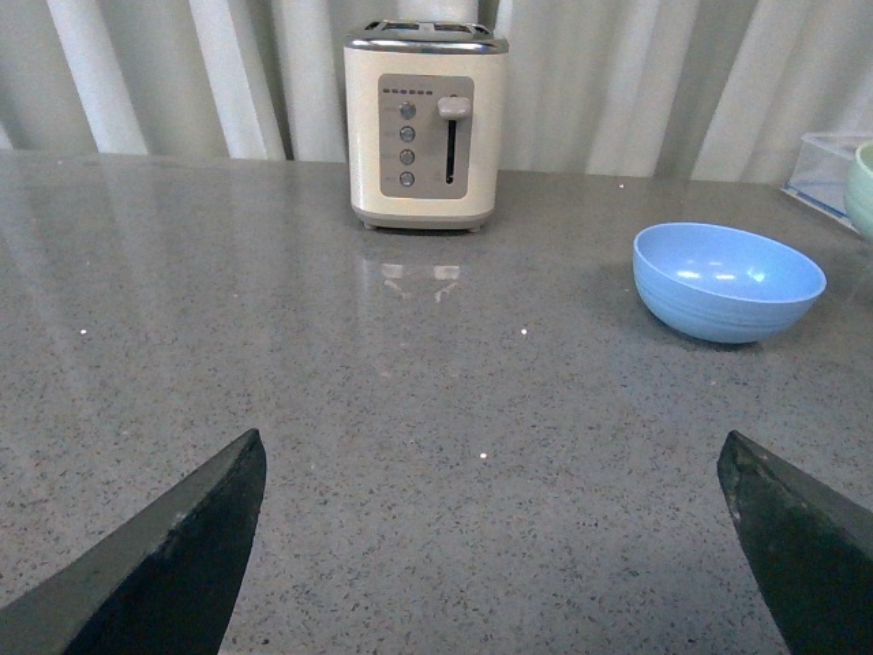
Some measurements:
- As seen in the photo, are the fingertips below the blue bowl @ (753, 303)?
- Yes
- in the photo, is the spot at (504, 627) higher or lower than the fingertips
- Lower
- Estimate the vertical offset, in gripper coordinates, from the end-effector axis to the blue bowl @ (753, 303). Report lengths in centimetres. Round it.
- Down: 9 centimetres
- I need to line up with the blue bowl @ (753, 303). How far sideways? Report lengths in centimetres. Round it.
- Right: 20 centimetres
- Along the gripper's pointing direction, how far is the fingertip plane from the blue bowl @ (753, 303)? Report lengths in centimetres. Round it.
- 24 centimetres
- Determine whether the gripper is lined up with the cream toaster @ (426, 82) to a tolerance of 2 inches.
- Yes
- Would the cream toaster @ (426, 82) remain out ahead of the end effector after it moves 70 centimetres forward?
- No
